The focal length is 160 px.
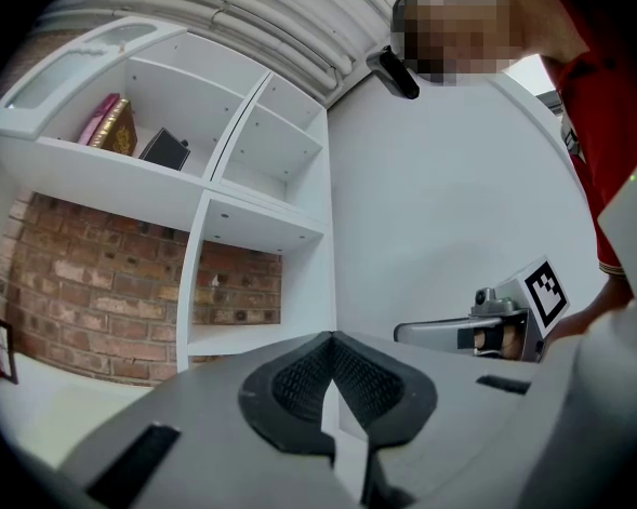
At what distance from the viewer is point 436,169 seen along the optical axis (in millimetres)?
546

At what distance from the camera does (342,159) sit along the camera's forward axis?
0.992 m

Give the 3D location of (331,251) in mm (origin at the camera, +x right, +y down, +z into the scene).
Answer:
(33, -8, 413)

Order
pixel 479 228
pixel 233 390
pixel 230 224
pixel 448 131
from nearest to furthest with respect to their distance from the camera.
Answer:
pixel 233 390 < pixel 230 224 < pixel 479 228 < pixel 448 131

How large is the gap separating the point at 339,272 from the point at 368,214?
0.329 m

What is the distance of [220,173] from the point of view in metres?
0.264

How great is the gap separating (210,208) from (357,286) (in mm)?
643

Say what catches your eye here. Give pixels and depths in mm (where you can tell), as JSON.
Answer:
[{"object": "shelf", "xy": [264, 211], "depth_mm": 310}, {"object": "brick wall", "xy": [98, 292]}]

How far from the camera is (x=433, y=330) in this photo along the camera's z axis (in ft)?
0.413

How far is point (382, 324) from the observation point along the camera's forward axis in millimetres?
606

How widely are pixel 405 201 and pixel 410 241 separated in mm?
185

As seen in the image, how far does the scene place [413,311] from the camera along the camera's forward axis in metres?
0.531

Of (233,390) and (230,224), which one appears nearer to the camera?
(233,390)

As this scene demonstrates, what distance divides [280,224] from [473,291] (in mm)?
612

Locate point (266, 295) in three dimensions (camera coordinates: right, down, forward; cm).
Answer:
(-19.4, 15.3, 59.0)

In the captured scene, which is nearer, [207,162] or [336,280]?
[207,162]

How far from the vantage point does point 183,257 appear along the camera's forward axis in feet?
1.421

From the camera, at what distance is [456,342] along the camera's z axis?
0.351 ft
